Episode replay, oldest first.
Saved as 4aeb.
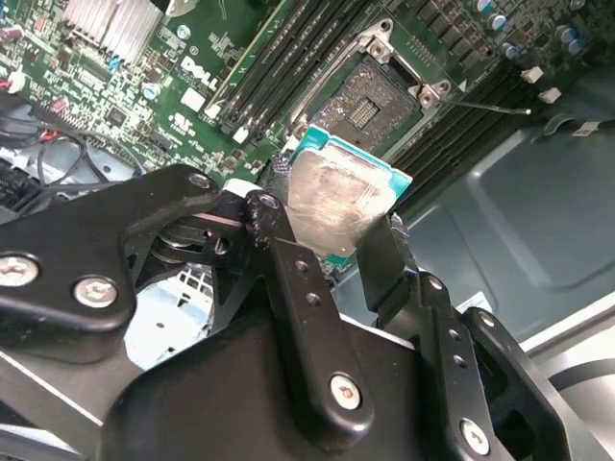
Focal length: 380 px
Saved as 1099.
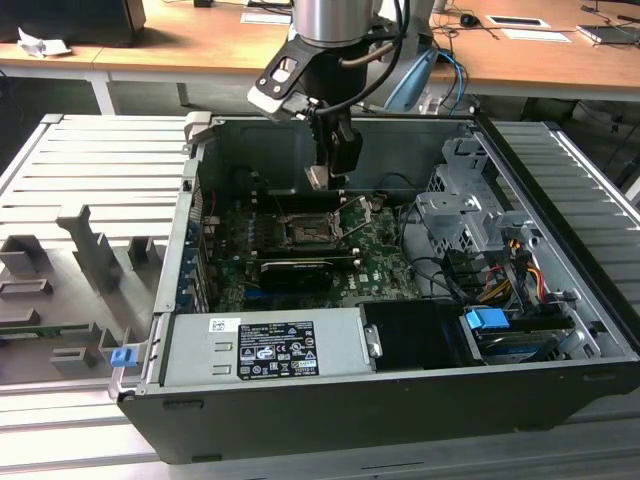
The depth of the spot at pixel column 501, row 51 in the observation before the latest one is 24 centimetres.
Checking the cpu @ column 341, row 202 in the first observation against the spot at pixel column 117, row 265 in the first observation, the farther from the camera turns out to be the cpu @ column 341, row 202 in the first observation.
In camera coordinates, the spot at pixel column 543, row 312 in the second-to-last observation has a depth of 18 centimetres.
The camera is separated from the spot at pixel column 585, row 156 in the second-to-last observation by 22 centimetres.
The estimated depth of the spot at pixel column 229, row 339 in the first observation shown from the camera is 7 centimetres.
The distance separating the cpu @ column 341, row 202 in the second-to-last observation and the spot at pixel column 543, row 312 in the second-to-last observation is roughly 12 centimetres.
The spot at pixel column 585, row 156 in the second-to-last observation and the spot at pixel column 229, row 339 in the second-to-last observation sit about 24 centimetres from each other.
